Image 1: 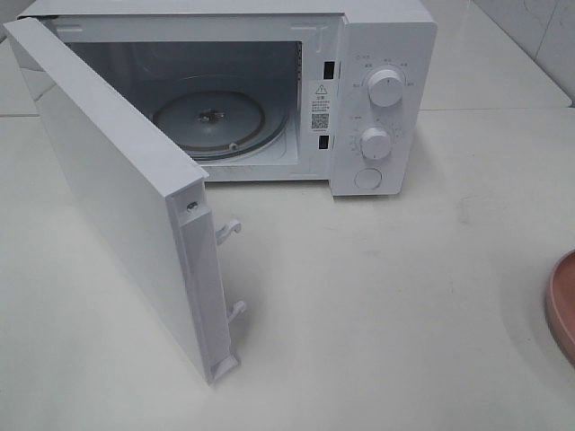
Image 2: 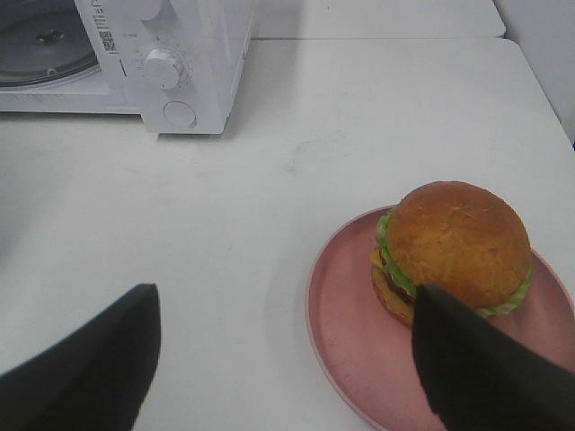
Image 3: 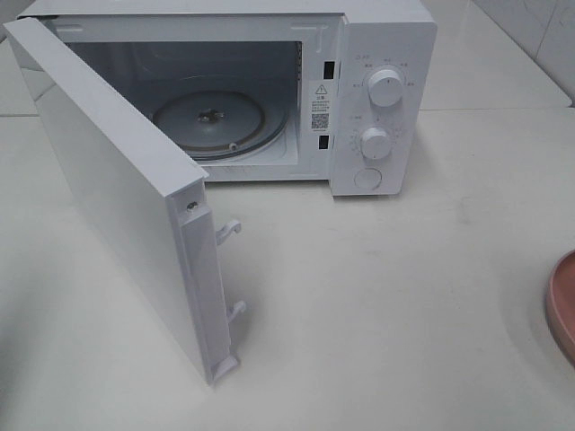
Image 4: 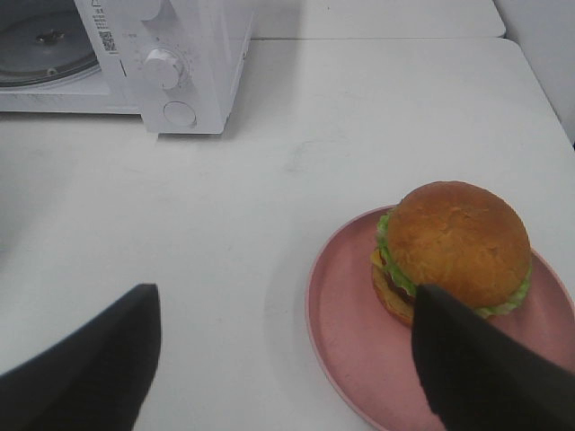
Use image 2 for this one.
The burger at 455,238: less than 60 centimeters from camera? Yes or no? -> Yes.
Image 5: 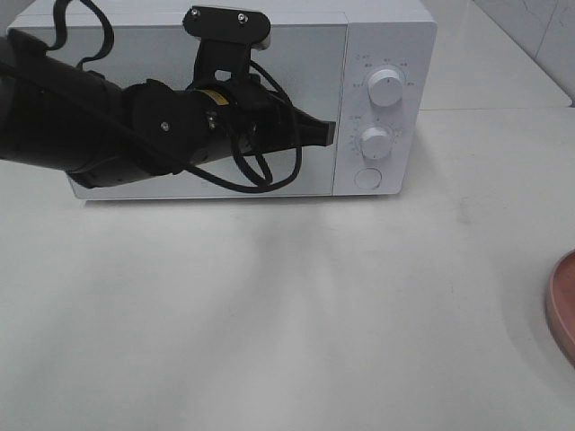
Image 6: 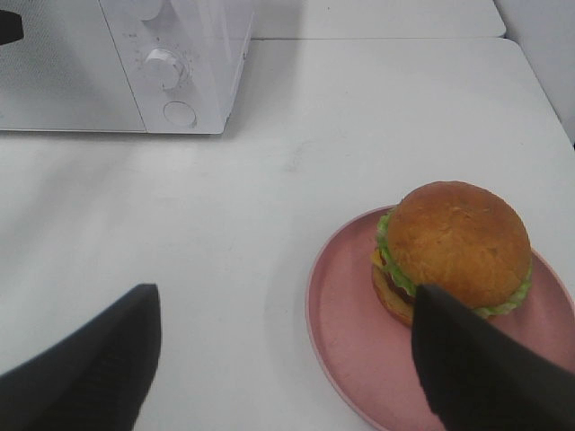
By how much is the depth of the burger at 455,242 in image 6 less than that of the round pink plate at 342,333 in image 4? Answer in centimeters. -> 6.3 centimeters.
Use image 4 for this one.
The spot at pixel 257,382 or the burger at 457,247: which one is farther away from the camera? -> The spot at pixel 257,382.
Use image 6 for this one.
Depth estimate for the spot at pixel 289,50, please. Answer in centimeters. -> Approx. 68.1 centimeters.
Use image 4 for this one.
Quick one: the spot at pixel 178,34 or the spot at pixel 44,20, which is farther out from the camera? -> The spot at pixel 44,20.
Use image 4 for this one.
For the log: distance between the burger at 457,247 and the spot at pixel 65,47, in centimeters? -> Approx. 55.4 centimeters.
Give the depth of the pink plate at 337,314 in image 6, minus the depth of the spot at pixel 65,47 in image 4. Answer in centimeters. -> -21.6 centimeters.
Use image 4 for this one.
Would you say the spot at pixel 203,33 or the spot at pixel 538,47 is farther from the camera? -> The spot at pixel 538,47.
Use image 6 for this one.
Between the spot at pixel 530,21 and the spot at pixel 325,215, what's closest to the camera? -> The spot at pixel 325,215.
